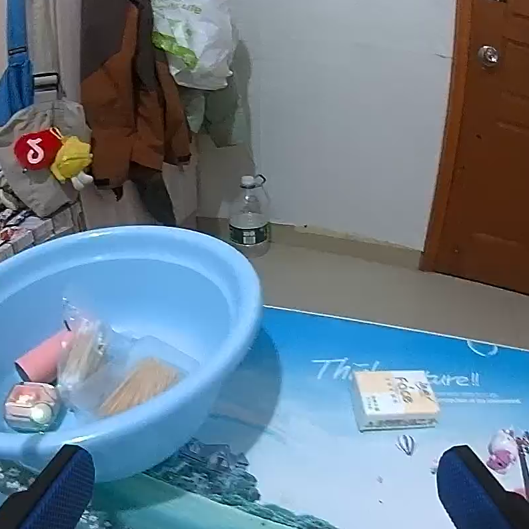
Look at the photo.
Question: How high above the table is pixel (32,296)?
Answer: Roughly 6.1 centimeters.

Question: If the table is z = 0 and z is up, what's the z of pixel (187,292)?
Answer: Roughly 5.7 centimeters.

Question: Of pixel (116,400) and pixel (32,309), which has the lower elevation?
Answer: Pixel (116,400).

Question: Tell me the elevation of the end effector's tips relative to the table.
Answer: Roughly 13.3 centimeters.

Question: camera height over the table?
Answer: Roughly 23.9 centimeters.

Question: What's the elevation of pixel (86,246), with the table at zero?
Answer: Roughly 8.7 centimeters.

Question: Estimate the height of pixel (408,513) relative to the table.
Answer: Roughly 0.0 centimeters.

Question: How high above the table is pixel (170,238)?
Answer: Roughly 9.3 centimeters.

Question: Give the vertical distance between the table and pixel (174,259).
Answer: Roughly 7.8 centimeters.

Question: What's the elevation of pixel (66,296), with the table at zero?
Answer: Roughly 5.0 centimeters.

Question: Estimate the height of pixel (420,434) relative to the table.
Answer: Roughly 0.0 centimeters.

